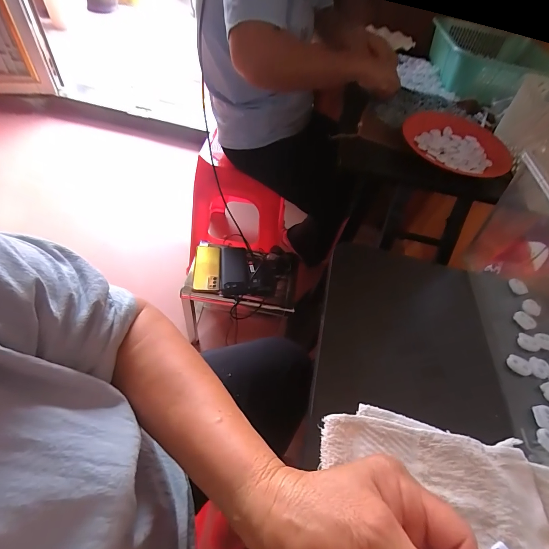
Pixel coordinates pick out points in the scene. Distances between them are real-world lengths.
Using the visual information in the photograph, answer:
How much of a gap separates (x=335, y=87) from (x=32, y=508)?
0.722 meters

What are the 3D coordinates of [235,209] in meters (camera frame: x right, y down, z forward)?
(-0.198, -0.332, 1.567)

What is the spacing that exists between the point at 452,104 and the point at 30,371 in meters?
0.911

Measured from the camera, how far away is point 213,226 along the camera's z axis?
57.67 inches

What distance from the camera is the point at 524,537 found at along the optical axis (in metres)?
0.219

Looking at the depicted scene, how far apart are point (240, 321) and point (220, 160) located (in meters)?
0.541

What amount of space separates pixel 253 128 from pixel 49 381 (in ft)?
2.595

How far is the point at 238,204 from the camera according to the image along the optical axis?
154.4 cm

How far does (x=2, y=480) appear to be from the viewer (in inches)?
5.83

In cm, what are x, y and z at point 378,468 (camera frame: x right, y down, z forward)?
(6.2, 11.6, 18.3)

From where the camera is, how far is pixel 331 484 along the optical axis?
0.594 ft

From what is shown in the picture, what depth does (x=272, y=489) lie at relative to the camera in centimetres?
18.7

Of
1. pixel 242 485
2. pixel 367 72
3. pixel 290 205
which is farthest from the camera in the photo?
pixel 290 205

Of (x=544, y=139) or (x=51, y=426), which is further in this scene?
(x=544, y=139)

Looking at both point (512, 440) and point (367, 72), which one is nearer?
point (512, 440)

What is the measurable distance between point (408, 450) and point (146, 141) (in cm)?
190.3

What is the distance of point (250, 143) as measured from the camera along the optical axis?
0.874 meters

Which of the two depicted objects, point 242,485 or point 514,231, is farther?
point 514,231

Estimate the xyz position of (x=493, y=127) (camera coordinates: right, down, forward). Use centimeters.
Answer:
(48.1, -32.1, 67.0)

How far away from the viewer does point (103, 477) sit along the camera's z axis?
0.608ft

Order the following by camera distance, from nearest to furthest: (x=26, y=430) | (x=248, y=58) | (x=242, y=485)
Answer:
(x=26, y=430)
(x=242, y=485)
(x=248, y=58)

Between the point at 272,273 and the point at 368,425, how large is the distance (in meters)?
0.665

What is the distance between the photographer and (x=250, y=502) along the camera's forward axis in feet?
0.616
